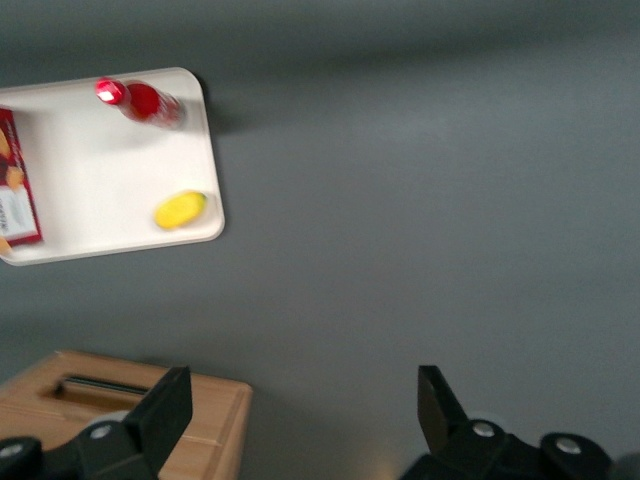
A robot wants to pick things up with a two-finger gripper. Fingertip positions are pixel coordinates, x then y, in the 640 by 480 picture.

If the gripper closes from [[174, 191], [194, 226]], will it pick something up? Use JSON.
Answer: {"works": true}

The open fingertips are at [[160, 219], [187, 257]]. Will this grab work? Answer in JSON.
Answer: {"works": false, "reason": "finger_hits_object"}

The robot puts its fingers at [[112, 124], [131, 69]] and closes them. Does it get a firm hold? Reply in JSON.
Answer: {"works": true}

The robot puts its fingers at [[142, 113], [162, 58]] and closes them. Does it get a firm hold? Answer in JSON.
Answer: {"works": false, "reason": "misses"}

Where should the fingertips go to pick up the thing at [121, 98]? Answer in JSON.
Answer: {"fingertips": [[123, 121], [136, 79]]}

